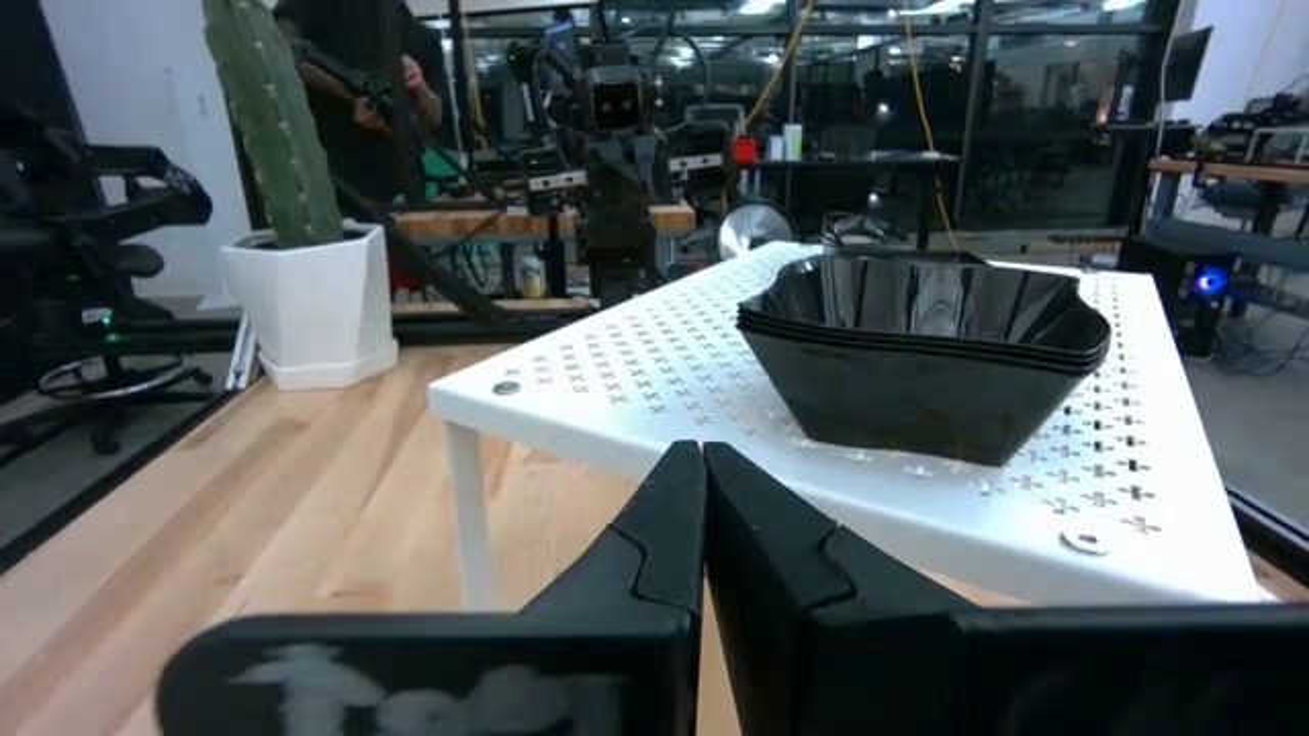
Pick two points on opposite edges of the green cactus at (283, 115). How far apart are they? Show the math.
Real span: about 6.1 cm
Edge pixels: (240, 130), (308, 108)
Span in the image = sqrt((308 - 240)^2 + (130 - 108)^2) = 71 px
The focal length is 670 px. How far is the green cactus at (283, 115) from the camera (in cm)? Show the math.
Depth = focal length * real span / span in the image = 670 * 6.1 / 71 = 57.6 cm
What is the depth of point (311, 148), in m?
0.62
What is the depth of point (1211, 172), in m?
3.04
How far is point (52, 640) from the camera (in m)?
0.33
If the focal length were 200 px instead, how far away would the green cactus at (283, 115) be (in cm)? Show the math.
Depth = focal length * real span / span in the image = 200 * 6.1 / 71 = 17.2 cm
